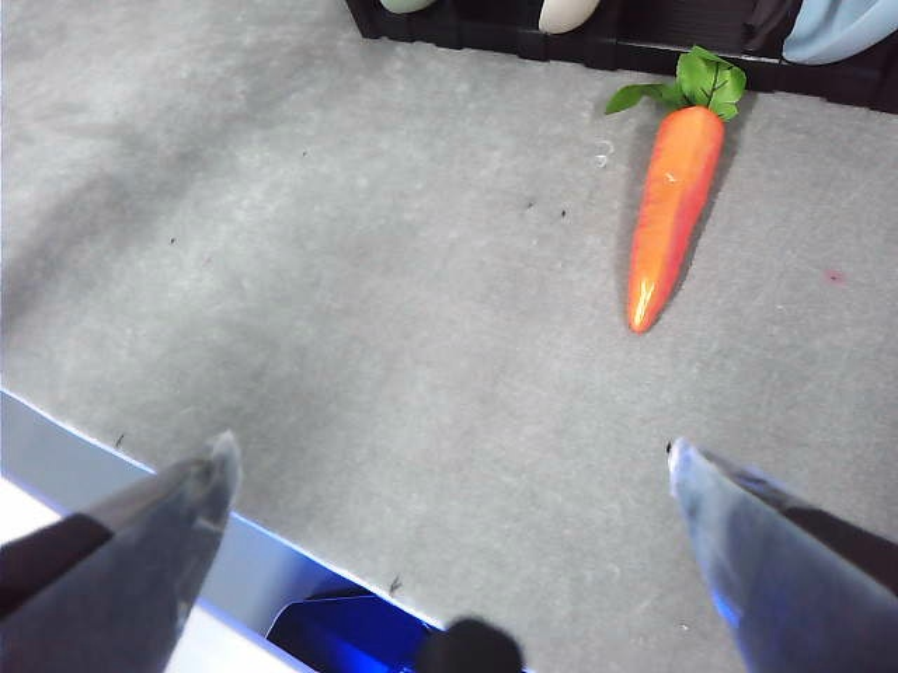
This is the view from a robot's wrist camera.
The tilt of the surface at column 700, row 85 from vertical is 62 deg.
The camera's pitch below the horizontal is 60 deg.
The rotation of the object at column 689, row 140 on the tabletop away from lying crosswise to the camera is 66 deg.
